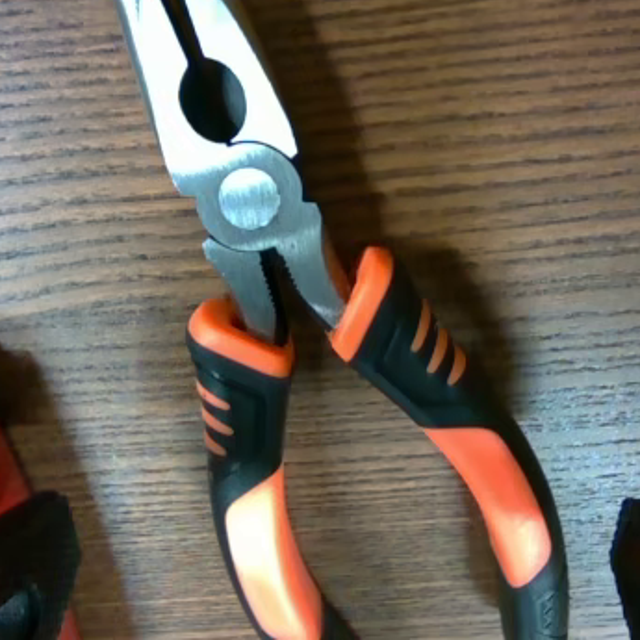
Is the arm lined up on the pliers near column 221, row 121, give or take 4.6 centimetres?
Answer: nope
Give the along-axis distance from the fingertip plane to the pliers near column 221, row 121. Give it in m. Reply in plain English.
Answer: The axial distance from the jaws to the pliers near column 221, row 121 is 0.019 metres.
